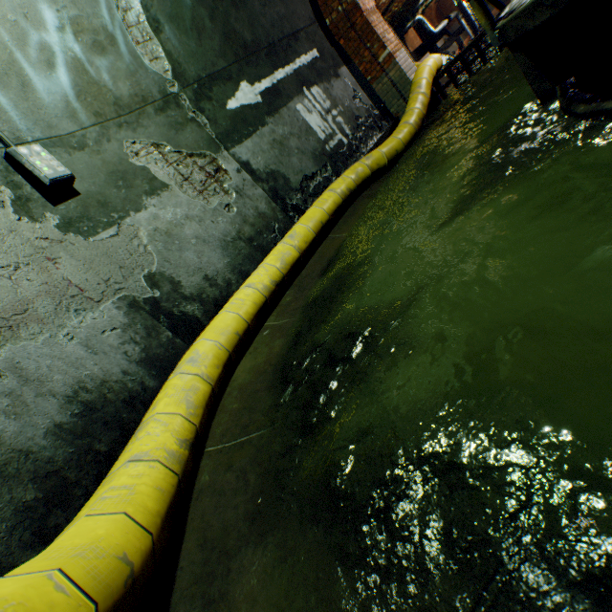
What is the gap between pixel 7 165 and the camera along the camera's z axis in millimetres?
2691

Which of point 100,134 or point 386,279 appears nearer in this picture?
point 386,279

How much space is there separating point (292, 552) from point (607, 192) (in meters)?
2.35

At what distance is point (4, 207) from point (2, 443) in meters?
1.99

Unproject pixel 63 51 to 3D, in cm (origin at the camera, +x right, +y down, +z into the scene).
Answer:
(-254, -267, 321)

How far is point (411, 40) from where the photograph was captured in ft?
103

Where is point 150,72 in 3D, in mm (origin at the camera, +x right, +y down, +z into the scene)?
(-2008, -3022, 3955)

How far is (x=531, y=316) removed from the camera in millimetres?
1438

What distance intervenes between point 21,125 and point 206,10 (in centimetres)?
330

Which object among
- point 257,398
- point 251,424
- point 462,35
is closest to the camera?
point 251,424

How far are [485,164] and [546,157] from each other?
0.84 metres

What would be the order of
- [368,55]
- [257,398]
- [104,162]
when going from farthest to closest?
[368,55], [104,162], [257,398]

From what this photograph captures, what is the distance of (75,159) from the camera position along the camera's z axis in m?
3.18

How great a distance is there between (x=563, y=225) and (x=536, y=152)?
124cm

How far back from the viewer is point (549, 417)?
1.09 meters

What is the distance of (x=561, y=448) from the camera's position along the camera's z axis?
999mm

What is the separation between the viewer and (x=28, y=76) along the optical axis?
9.72 feet

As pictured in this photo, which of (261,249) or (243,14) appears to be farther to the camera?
(243,14)

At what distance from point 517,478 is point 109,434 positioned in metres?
2.35

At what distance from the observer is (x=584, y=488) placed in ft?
2.92

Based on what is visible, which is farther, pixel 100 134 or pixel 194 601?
pixel 100 134

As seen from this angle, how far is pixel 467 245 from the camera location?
7.57 feet

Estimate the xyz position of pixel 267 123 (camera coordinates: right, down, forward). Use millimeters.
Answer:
(-646, -3037, 5102)
